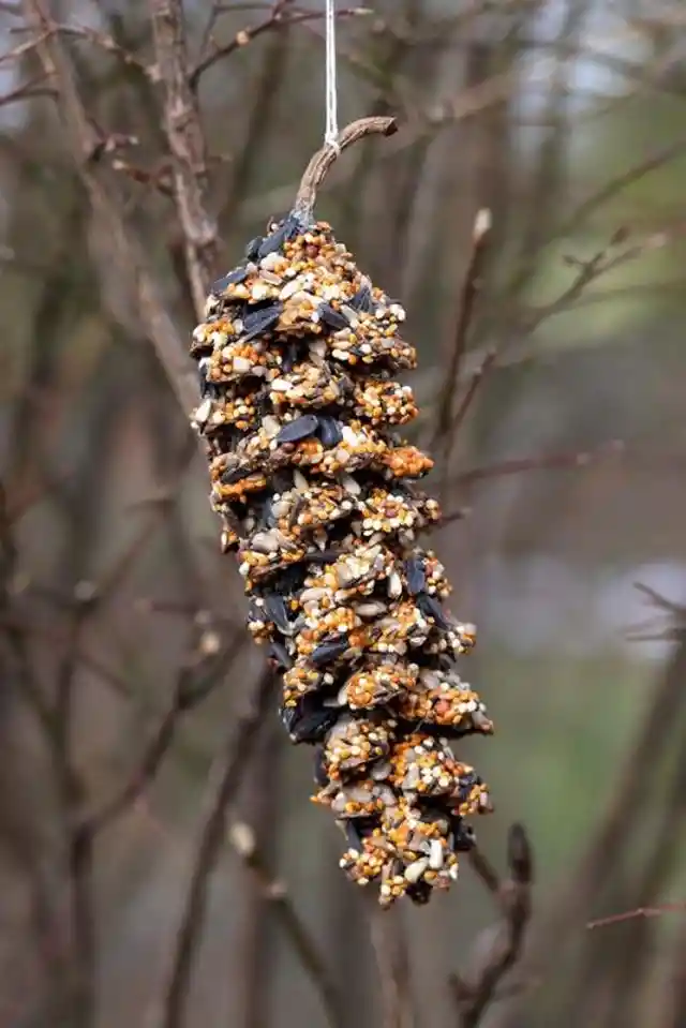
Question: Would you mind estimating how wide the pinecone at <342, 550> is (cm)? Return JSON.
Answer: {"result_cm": 4.7}

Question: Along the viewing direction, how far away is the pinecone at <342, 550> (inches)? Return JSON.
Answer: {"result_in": 14.6}

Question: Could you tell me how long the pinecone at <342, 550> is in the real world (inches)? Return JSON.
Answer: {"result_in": 6.1}

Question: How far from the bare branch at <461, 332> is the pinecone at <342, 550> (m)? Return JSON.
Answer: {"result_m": 0.135}

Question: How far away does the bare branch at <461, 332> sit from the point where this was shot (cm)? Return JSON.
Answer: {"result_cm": 48.6}

